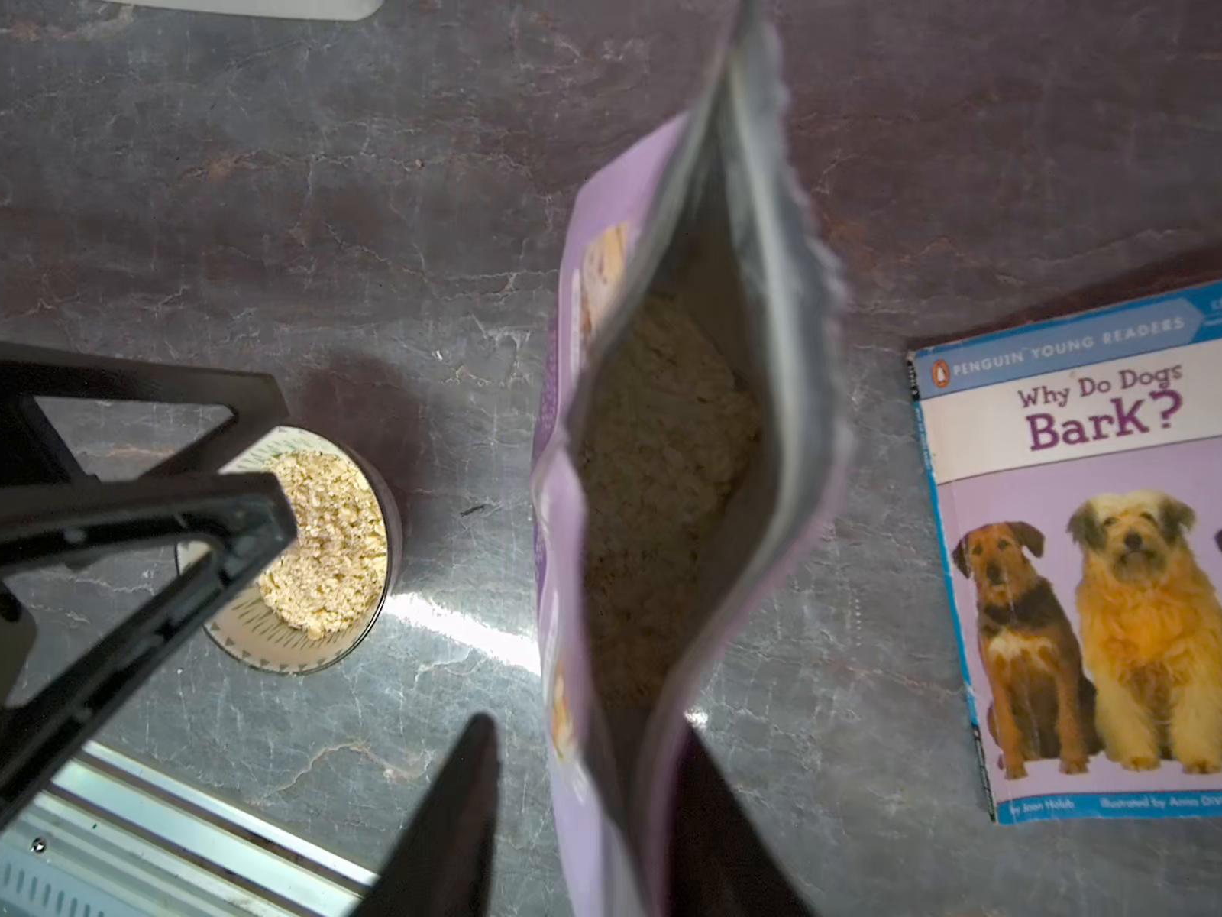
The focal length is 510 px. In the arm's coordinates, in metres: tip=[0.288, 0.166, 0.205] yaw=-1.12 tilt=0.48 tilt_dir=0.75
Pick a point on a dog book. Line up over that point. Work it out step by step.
Dog book: pixel (1115, 431)
Where the gripper would land: (625, 543)
Error right in the picture ≈ 0.229 m
Error up in the picture ≈ 0.058 m
Picture right, in the arm's axes = (cos(yaw), sin(yaw)) = (cos(-1.12), sin(-1.12)) = (0.436, -0.900)
Picture up, in the arm's axes = (-sin(yaw), cos(yaw)) = (0.900, 0.436)
Move = error right × picture right + error up × picture up = 0.229 × (0.436, -0.900) + 0.058 × (0.900, 0.436) = (0.152, -0.181) m
Target = tip + move = (0.288, 0.166) + (0.152, -0.181) = (0.440, -0.015) m
Distance to move = √(0.152² + (-0.181)²) = 0.236 m
Lined up to begin with (within 0.02 m)? 0.236 ≥ 0.02, so no
